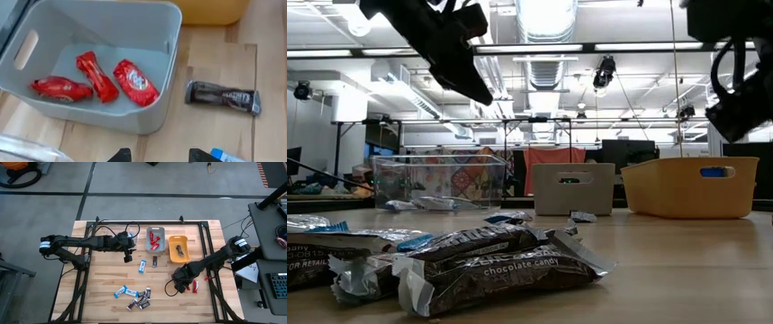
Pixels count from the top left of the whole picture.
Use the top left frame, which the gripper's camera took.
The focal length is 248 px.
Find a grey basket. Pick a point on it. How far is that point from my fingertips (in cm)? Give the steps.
Where the fingertips would meet: at (161, 158), depth: about 11.0 cm
Grey basket: at (92, 22), depth: about 33.2 cm
Ahead = object depth - fingertip depth = 33.2 - 11.0 = 22.2 cm
Right of the fingertips: about -7.2 cm
Down from the fingertips: about -14.4 cm
Distance = sqrt(ahead^2 + right^2 + down^2) = sqrt(22.2^2 + (-7.2)^2 + (-14.4)^2) = 27.4 cm
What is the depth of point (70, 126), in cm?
32.3
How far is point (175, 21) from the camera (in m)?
0.279
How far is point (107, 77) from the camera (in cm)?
34.2
